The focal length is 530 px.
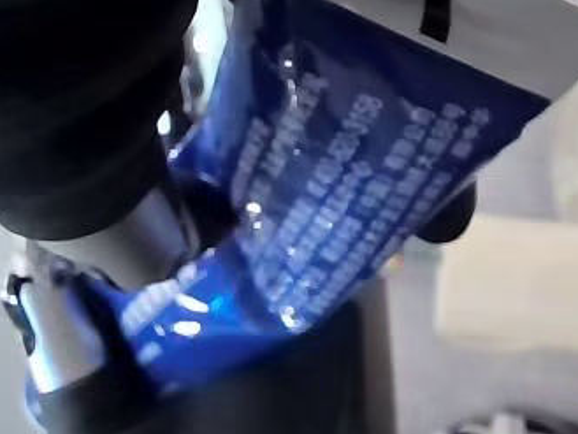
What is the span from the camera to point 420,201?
0.336 feet

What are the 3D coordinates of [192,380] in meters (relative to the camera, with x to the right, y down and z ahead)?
(-0.027, 0.045, 0.155)

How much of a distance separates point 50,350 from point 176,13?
12.3 centimetres

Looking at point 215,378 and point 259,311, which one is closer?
point 259,311

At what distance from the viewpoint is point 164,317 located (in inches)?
5.69

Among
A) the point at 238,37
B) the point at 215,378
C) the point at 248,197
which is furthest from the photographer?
the point at 215,378

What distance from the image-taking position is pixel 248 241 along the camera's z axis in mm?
123

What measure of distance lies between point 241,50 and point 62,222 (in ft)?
0.143

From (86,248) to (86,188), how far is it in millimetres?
17

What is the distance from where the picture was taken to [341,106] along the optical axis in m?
0.095

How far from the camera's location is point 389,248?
0.374 ft

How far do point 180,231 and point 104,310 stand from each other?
0.253ft

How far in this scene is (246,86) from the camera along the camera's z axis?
99mm

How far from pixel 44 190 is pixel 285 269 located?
6.6 centimetres

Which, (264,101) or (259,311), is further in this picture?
(259,311)

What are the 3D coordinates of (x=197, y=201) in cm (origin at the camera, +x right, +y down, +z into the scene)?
(-2.0, -0.4, 11.9)

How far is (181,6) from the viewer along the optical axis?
0.192 ft

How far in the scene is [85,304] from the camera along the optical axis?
155 mm

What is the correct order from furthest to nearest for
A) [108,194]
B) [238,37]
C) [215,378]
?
1. [215,378]
2. [238,37]
3. [108,194]

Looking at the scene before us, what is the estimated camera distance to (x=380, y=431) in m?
0.162

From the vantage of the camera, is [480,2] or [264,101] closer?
[480,2]

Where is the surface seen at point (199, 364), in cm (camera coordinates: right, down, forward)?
(-2.4, 4.0, 15.1)
